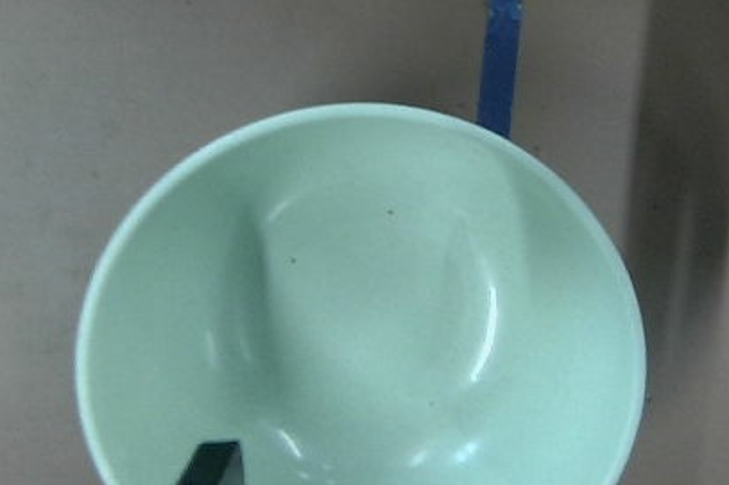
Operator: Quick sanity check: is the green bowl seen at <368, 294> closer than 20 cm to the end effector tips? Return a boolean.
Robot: true
